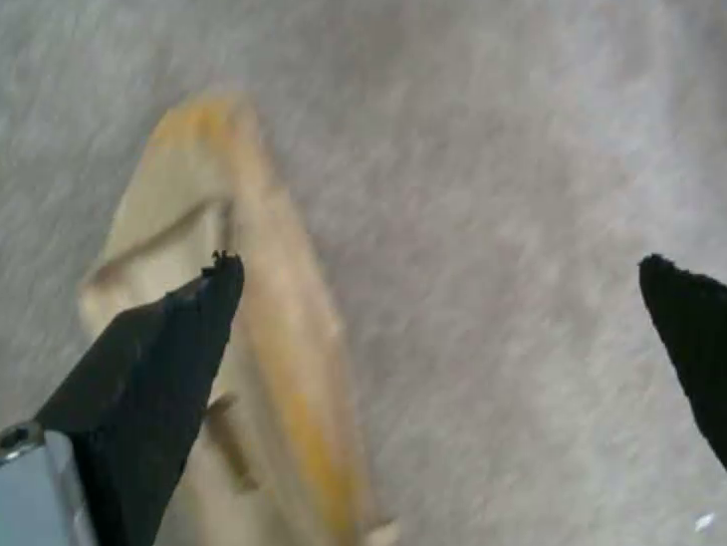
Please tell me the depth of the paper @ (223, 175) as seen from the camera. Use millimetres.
194 mm
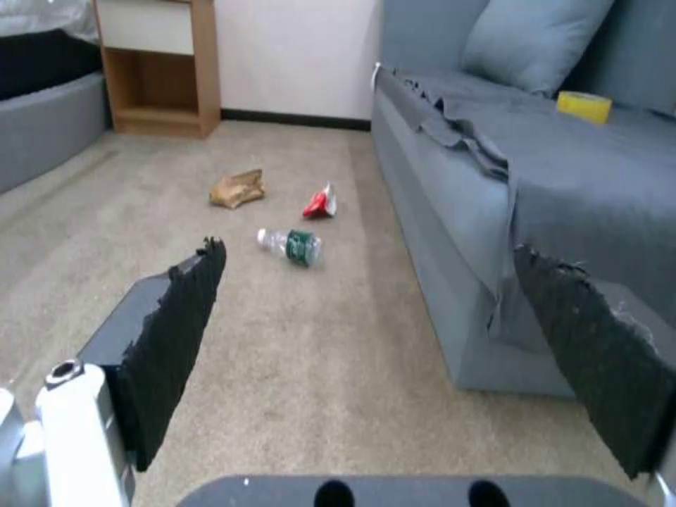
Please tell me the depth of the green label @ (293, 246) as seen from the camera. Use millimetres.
857 mm
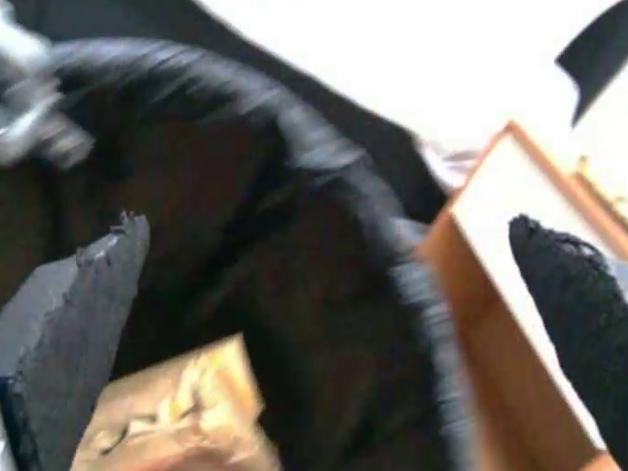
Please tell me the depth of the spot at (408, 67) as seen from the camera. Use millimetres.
636 mm
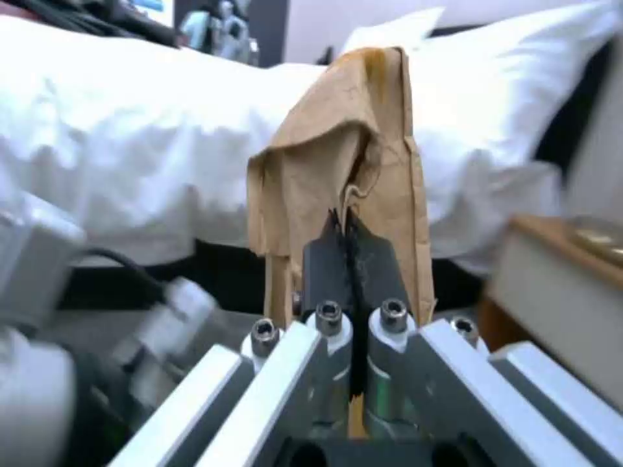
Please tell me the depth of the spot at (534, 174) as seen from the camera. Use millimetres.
893 mm
